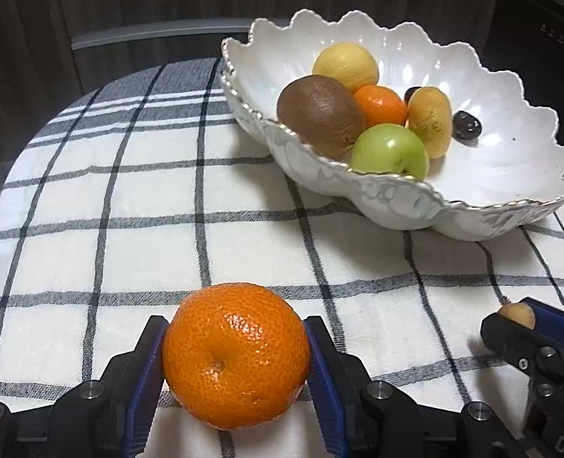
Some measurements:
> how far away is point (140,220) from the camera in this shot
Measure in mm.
201 millimeters
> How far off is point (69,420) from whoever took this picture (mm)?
56 millimeters
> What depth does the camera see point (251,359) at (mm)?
90 millimeters
